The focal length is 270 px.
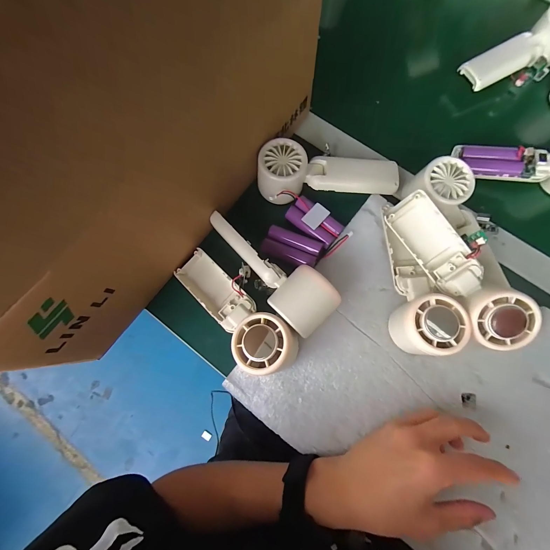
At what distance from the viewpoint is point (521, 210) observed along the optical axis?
1.245 feet

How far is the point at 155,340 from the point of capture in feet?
3.216

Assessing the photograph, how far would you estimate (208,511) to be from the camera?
0.860 feet

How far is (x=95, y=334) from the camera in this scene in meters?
0.253

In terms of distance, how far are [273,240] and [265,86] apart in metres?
0.159

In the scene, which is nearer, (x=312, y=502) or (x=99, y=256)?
(x=99, y=256)

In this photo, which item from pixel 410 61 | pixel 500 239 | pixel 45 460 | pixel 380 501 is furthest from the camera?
pixel 45 460

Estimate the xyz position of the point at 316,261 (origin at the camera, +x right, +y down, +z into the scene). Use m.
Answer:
(0.048, -0.016, 0.312)

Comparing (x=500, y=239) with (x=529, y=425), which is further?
(x=500, y=239)

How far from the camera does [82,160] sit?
0.134 meters

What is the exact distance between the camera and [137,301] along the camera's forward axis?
0.921 ft

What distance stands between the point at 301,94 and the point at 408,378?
1.118ft

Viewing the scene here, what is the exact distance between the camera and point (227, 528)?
0.251 meters

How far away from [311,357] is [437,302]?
0.134 metres

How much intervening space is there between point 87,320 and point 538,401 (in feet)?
1.447

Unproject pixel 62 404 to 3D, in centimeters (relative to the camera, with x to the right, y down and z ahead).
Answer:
(-77.6, 47.2, 98.3)

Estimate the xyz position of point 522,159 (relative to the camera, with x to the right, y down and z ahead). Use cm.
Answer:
(30.0, -13.9, 32.6)

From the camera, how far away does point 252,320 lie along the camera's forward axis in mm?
253

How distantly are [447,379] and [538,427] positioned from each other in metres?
0.096

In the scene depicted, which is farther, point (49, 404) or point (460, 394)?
point (49, 404)

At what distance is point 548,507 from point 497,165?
1.196 feet

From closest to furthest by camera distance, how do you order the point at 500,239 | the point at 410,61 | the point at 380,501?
the point at 380,501
the point at 500,239
the point at 410,61

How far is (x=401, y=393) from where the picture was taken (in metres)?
0.280
